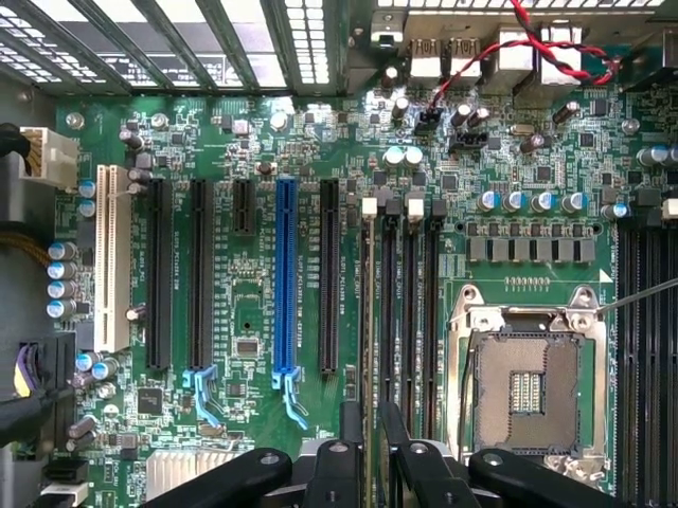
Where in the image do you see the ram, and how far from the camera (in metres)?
(370, 307), 0.200 metres

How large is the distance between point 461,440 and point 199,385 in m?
0.13

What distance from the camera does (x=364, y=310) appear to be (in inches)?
7.94

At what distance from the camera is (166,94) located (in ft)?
0.67

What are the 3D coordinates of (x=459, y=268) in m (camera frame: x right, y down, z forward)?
(0.059, 0.005, 0.202)

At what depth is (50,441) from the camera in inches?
7.38

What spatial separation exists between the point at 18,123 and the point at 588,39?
262 millimetres

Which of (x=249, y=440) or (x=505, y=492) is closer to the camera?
(x=505, y=492)

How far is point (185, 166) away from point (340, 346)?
11.6cm

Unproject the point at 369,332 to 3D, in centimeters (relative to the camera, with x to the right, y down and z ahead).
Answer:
(1.5, 3.5, 19.7)

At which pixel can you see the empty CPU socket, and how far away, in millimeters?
(527, 386), 200 millimeters

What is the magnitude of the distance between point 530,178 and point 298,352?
0.14m

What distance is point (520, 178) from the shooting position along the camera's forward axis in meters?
0.20

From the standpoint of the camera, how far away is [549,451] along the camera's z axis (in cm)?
19.9

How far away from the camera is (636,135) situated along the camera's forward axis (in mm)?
202

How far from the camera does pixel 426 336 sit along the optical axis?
0.20 m

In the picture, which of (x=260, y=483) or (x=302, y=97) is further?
(x=302, y=97)

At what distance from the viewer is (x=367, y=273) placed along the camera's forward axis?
0.660ft
